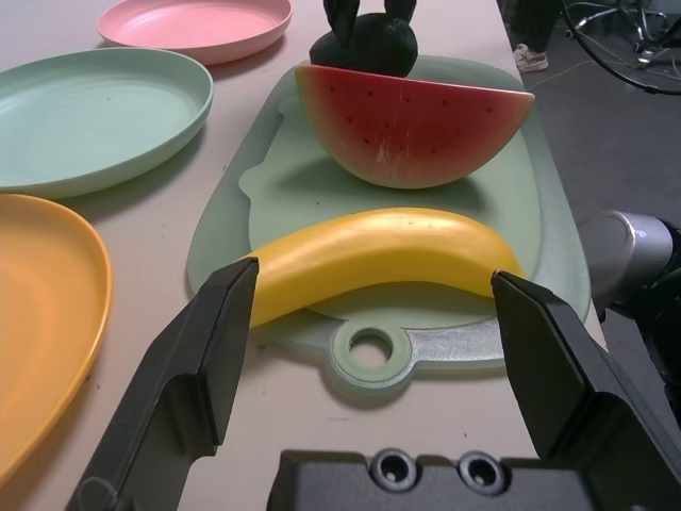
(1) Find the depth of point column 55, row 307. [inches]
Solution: 8.1 inches
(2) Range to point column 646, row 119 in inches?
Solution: 70.6 inches
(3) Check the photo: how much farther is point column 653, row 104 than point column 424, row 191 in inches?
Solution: 63.0 inches
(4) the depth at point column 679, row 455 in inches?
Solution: 2.6 inches
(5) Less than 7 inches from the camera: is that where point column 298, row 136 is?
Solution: no
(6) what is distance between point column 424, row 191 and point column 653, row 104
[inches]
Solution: 86.3 inches
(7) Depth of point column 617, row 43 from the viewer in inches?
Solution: 89.7 inches
